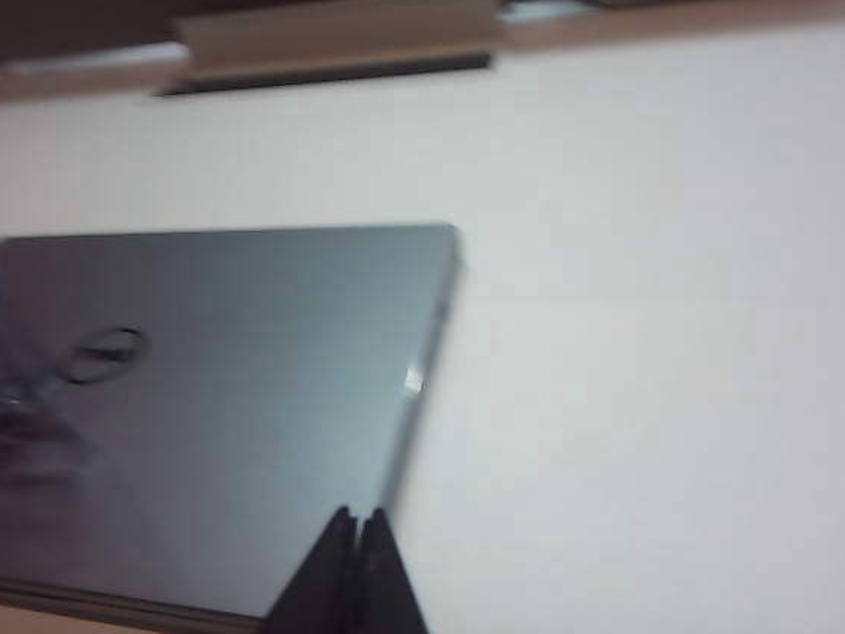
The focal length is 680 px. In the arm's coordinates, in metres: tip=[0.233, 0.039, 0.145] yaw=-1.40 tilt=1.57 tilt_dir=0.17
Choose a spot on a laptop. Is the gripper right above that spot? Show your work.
Laptop: at (236, 391)
Where the gripper would land: below the image
Error right in the image: about -0.095 m
Error up in the image: about 0.166 m
Image right, in the arm's axes = (cos(yaw), sin(yaw)) = (cos(-1.40), sin(-1.40)) = (0.170, -0.985)
Image up, in the arm's axes = (-sin(yaw), cos(yaw)) = (0.985, 0.170)
Move = error right * image right + error up * image up = -0.095 * (0.170, -0.985) + 0.166 * (0.985, 0.170) = (0.147, 0.122) m
New position = tip + move = (0.233, 0.039) + (0.147, 0.122) = (0.380, 0.161) m
Distance to move = sqrt(0.147^2 + 0.122^2) = 0.191 m
Lined up (within 0.02 m)? 0.191 >= 0.02, so no
